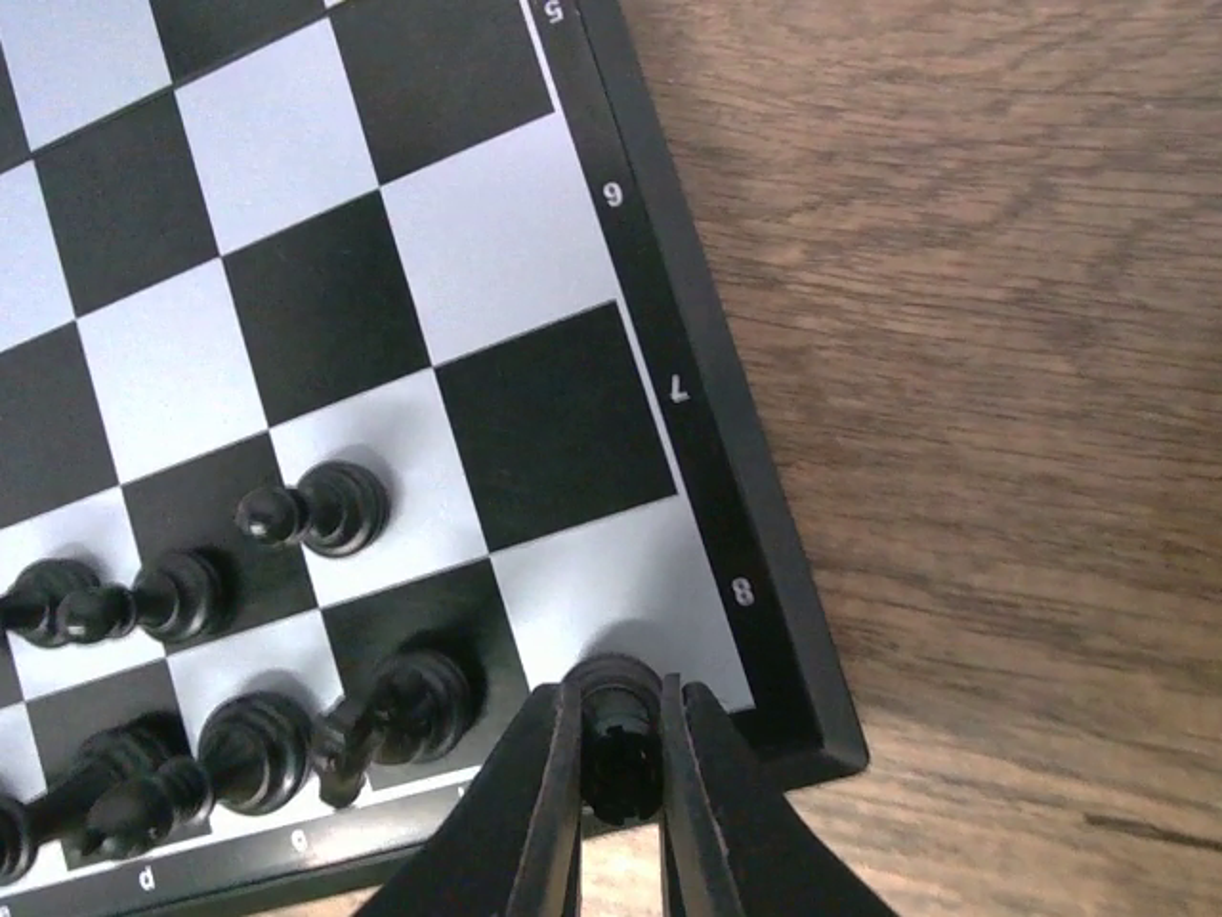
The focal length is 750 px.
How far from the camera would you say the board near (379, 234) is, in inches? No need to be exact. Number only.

5

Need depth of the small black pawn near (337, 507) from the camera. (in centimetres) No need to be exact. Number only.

11

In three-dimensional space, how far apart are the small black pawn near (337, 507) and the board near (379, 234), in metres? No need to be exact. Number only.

0.05

